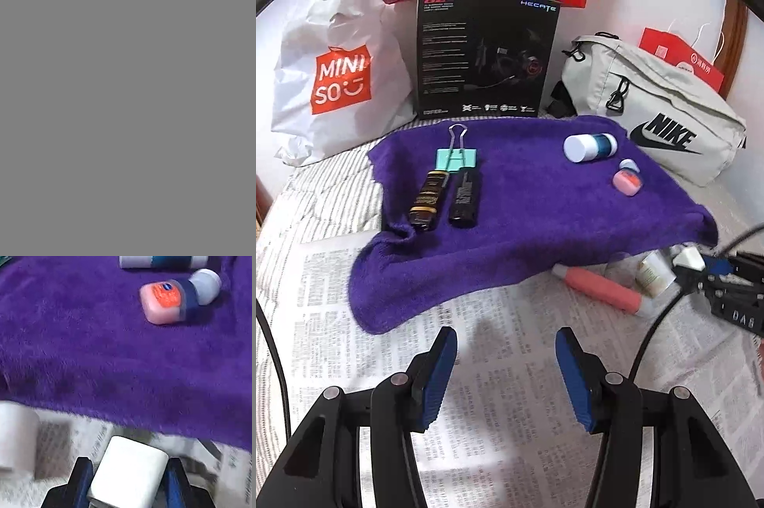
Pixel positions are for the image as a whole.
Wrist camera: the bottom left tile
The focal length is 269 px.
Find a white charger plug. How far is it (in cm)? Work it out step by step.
Location: (127, 484)
Endpoints: (91, 483), (153, 504)
Size in the image = sqrt((153 - 91)**2 + (504 - 483)**2) = 65 px
Physical size ~ 2.6 cm
Distance from the camera = focal length * physical size / size in the image = 269 * 2.6 / 65 = 10.8 cm
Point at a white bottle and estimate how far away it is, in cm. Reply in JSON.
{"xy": [8, 445], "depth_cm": 10.8}
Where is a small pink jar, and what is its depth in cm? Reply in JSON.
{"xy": [162, 301], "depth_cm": 16.5}
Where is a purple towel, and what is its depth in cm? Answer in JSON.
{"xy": [58, 336], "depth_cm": 17.4}
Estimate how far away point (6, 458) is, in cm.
10.5
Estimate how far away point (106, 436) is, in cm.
13.9
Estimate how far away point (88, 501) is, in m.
0.101
